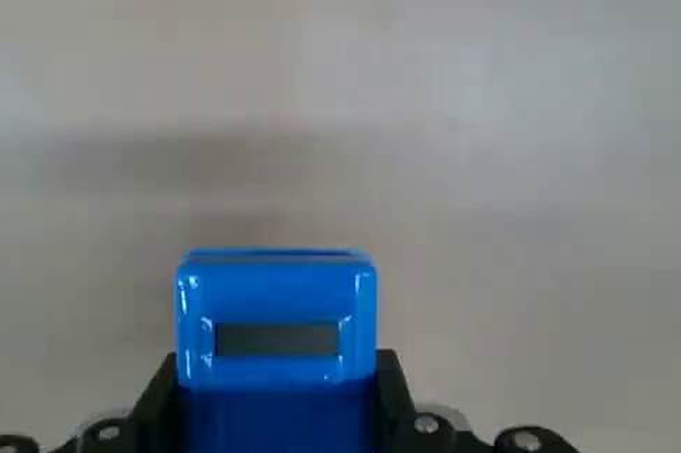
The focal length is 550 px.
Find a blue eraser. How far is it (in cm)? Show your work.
Location: (274, 338)
Opposite edges: (179, 380), (374, 380)
Span in the image = 374 - 179 = 195 px
Physical span ≈ 4.8 cm
Depth = focal length × physical span / span in the image = 550 × 4.8 / 195 = 13.5 cm
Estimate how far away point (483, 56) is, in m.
0.28
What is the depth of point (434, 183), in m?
0.28
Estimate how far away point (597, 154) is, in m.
0.28
